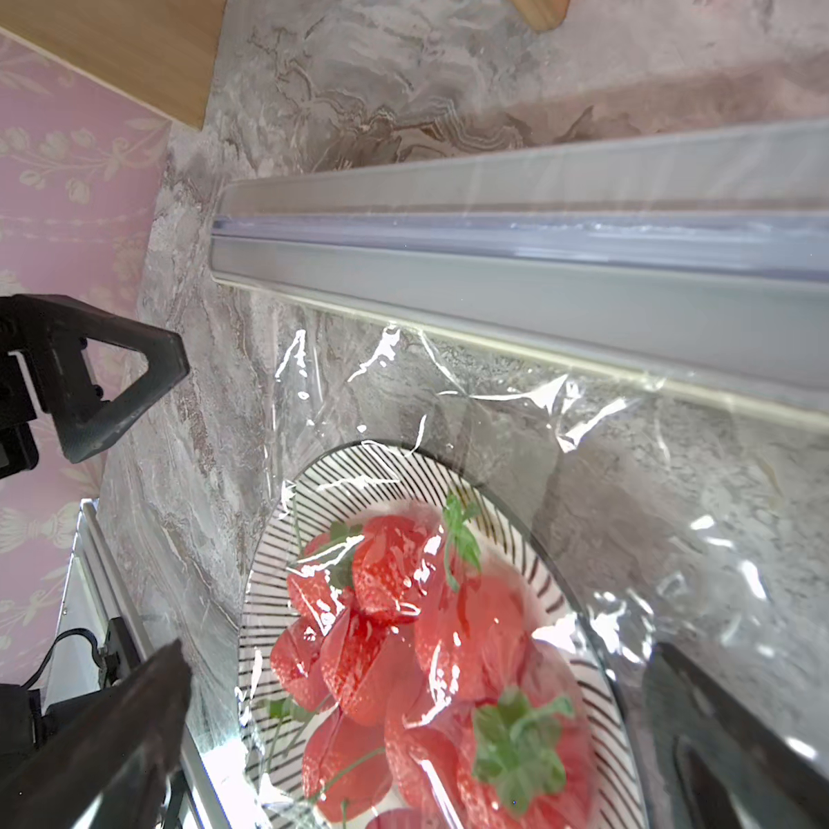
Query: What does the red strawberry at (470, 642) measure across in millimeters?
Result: 34 mm.
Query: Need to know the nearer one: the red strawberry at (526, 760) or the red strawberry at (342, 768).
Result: The red strawberry at (526, 760).
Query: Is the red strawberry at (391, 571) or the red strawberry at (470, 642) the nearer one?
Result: The red strawberry at (470, 642).
